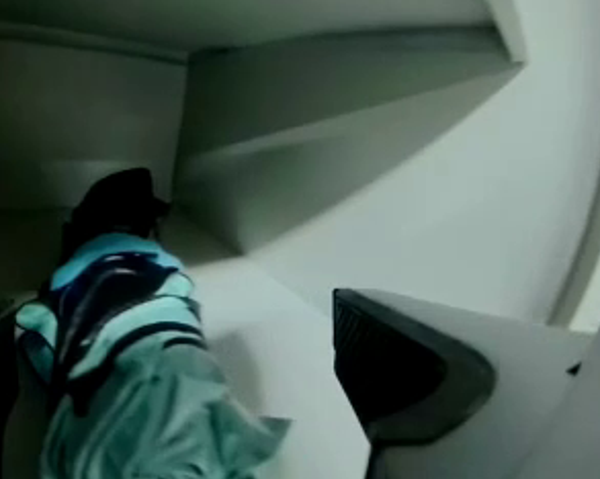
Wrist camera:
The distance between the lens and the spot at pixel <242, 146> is 29.6 cm.
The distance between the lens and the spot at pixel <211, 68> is 30.5 cm.
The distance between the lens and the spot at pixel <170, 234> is 33.4 cm.
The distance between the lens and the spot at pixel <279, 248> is 29.0 cm.
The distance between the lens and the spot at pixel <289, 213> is 27.5 cm.
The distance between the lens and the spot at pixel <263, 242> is 30.2 cm.
